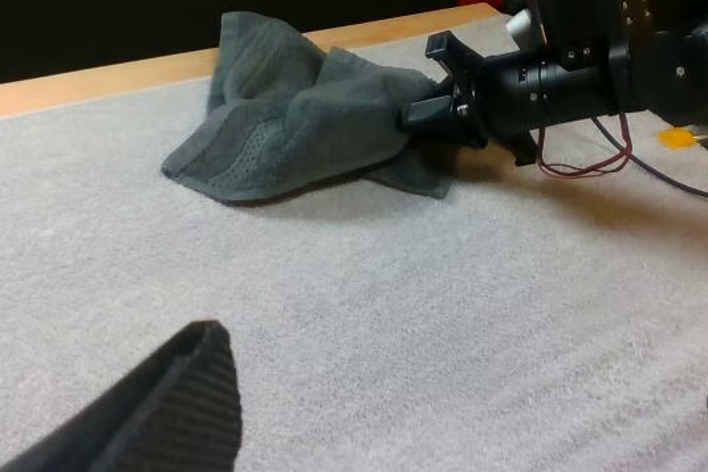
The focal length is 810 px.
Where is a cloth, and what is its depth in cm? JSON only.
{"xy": [301, 117], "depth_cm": 65.7}
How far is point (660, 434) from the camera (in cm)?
51.4
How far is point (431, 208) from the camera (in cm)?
67.0
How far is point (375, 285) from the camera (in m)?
0.585
